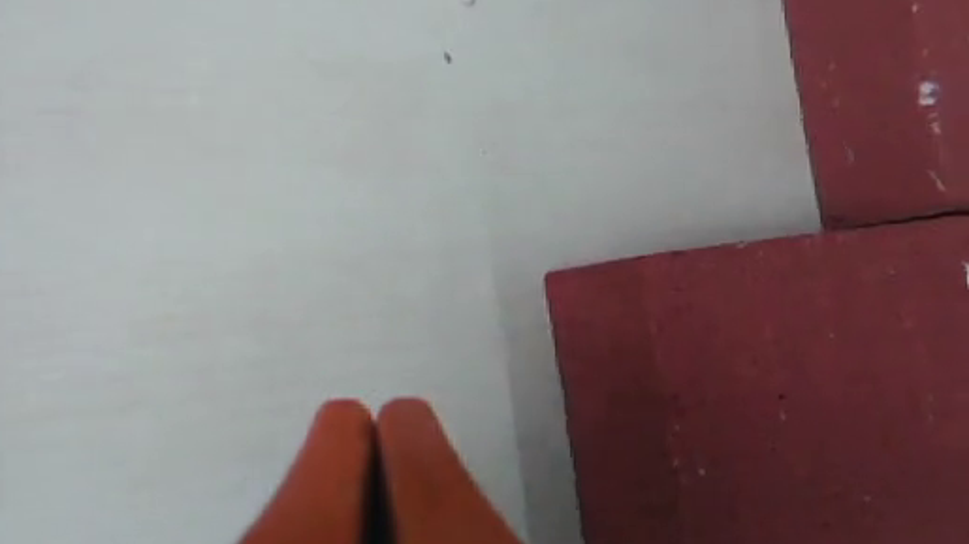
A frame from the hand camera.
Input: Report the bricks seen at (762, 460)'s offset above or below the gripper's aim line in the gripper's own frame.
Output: down by 6.8 centimetres
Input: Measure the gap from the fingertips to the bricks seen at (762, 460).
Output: roughly 15.9 centimetres
